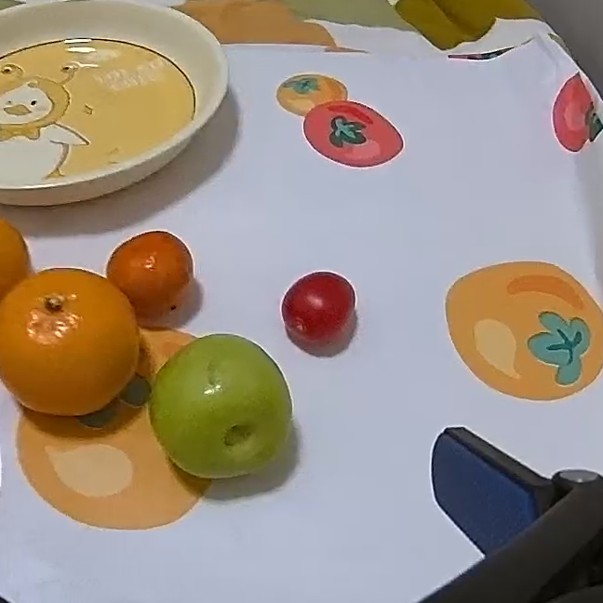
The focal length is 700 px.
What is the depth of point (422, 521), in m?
0.249
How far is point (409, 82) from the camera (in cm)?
44.0
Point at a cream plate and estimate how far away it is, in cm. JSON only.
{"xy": [48, 102], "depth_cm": 41.2}
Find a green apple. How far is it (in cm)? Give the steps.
Location: (219, 401)
Edge pixels: (183, 348), (259, 469)
Size in pixels = sqrt((259 - 183)^2 + (469 - 348)^2) = 143 px
Actual size: about 5.2 cm
Distance = focal length * actual size / size in pixels = 700 * 5.2 / 143 = 25.5 cm
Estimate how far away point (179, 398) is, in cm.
24.2
